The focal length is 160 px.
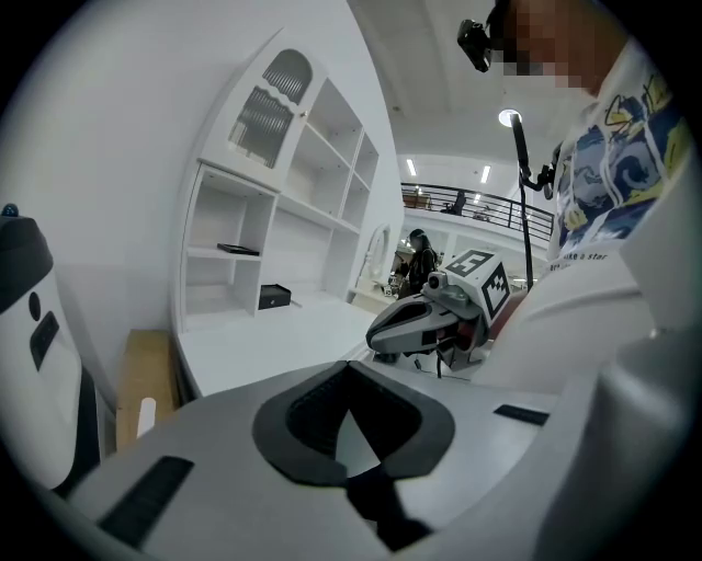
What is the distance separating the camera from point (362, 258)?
167.6 centimetres

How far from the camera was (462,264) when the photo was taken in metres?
0.196

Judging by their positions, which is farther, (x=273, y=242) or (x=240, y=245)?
(x=273, y=242)

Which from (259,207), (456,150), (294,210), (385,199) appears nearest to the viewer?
(259,207)

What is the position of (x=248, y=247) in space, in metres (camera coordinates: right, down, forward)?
(-0.412, -0.133, 0.607)

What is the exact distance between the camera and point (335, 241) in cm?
118.6

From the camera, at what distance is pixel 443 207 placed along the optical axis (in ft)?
12.704

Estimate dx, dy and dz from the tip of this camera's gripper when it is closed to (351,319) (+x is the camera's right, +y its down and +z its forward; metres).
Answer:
(0.003, 0.169, 0.795)

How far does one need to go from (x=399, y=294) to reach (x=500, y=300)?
1.603m

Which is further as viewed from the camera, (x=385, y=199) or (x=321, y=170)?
(x=385, y=199)

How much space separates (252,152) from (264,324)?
60.5 centimetres

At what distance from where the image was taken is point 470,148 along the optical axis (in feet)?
8.709

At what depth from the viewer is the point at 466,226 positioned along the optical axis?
355.0 centimetres

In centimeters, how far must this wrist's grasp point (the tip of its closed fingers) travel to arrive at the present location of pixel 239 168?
55.8

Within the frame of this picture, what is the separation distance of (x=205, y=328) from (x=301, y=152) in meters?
0.892

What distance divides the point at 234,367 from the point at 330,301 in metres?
0.766

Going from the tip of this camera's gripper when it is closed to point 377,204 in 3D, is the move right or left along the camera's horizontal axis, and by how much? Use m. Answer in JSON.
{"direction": "right", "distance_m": 0.281}

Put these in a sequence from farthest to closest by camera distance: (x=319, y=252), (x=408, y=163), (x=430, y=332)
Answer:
1. (x=408, y=163)
2. (x=319, y=252)
3. (x=430, y=332)

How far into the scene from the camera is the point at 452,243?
3.731m

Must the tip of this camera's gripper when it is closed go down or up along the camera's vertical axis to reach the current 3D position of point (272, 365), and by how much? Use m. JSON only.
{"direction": "down", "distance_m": 0.184}

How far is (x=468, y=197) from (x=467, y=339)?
16.718ft

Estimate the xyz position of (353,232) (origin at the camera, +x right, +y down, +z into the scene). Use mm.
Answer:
(27, -313, 1075)

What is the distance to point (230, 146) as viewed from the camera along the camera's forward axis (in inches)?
12.84

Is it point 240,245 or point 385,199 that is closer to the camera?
point 240,245

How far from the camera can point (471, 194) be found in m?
3.552

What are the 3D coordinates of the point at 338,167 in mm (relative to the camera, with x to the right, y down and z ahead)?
(-63, -632, 820)

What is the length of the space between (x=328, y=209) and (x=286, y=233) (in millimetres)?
270
